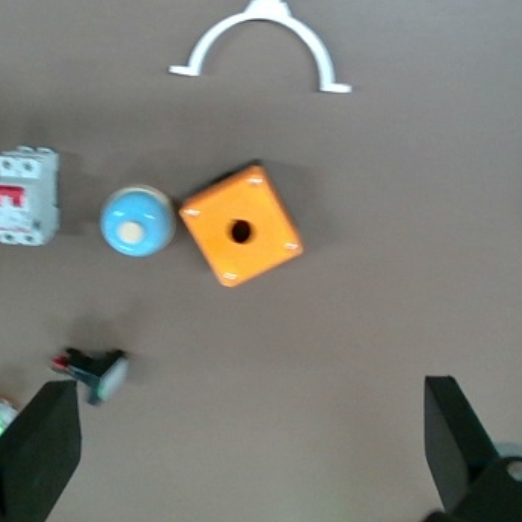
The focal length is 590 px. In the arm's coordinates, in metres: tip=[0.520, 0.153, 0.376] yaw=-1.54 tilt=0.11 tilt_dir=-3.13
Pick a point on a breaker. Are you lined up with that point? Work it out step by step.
Breaker: pixel (22, 214)
Spot straight below the gripper: (274, 146)
Gap right in the picture ~ -0.206 m
Gap up in the picture ~ -0.041 m
Picture right, in the arm's axes = (cos(yaw), sin(yaw)) = (cos(-1.54), sin(-1.54)) = (0.031, -1.000)
Picture up, in the arm's axes = (-sin(yaw), cos(yaw)) = (1.000, 0.031)
Move = gap right * picture right + gap up * picture up = -0.206 * (0.031, -1.000) + (-0.041) * (1.000, 0.031) = (-0.047, 0.205) m
New position = tip + move = (0.520, 0.153) + (-0.047, 0.205) = (0.473, 0.358) m
Length of the move = sqrt((-0.047)**2 + 0.205**2) = 0.210 m
Lined up (within 0.02 m)? 0.210 >= 0.02, so no
